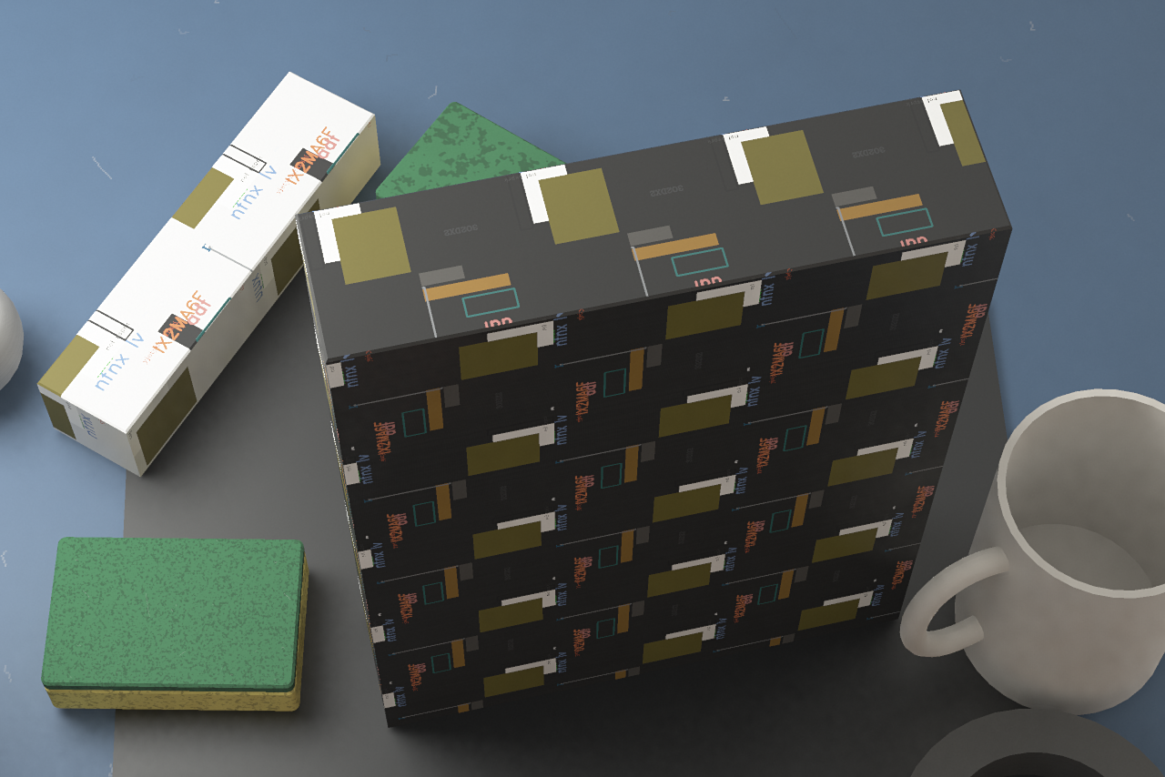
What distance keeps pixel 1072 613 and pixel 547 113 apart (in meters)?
0.36

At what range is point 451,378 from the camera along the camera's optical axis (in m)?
0.73

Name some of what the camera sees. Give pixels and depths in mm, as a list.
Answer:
- mug (1087, 531): 1001 mm
- sponge (177, 624): 955 mm

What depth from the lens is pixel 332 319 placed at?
0.72 m

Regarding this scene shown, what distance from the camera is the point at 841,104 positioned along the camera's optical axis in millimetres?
1112

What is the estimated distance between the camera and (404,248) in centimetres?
72.9

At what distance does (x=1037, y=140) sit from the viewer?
43.42 inches

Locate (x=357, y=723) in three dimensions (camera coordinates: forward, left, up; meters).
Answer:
(0.963, 0.088, -0.131)

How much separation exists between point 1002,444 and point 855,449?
0.20 meters

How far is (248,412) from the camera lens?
40.56 inches

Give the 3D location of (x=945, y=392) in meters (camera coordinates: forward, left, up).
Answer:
(0.819, -0.120, -0.001)

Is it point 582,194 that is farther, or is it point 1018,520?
point 1018,520

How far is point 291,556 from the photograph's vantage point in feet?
3.18

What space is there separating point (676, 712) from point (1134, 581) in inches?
7.59

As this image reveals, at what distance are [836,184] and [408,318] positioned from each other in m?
0.14

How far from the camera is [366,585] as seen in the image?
0.85 metres

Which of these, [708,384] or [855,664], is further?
[855,664]

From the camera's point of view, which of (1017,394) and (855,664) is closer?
(855,664)
